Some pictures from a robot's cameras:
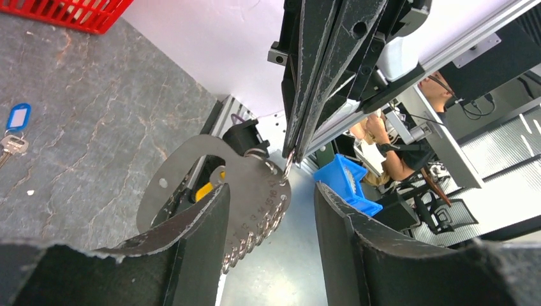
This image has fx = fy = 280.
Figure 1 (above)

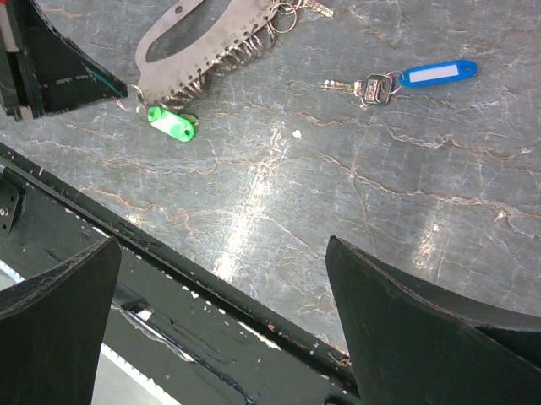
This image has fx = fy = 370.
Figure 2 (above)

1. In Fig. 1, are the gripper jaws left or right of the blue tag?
right
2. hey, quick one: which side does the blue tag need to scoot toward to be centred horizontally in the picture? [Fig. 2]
left
